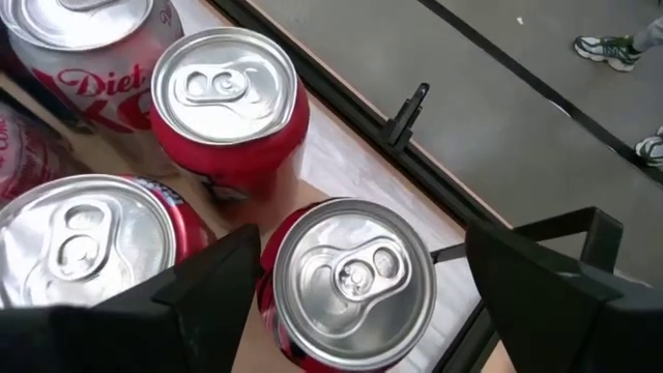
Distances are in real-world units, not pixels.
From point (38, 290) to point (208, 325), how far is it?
0.209 feet

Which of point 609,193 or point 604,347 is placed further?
point 609,193

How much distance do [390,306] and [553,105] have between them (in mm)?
1808

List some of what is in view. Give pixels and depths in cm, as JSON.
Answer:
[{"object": "red can", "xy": [347, 271], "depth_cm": 11.0}, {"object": "black rail", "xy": [415, 104], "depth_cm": 30.9}]

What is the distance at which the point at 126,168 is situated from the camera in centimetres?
23.8

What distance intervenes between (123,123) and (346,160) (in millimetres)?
189

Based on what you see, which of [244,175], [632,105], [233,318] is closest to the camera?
[233,318]

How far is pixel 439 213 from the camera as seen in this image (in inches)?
12.02

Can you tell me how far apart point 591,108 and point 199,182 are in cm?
195.8

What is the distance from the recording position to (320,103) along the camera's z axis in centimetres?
32.8

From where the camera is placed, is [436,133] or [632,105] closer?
[436,133]

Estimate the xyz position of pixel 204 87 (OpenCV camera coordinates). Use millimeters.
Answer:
(-47, -37, 128)

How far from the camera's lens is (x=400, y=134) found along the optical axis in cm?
30.7

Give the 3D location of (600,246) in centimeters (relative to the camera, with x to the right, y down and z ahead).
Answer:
(8.8, 2.0, 10.8)

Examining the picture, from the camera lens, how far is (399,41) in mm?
1550

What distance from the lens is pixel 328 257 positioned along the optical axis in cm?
11.2

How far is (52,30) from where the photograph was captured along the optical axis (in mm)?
127

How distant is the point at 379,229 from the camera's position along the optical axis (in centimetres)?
11.7
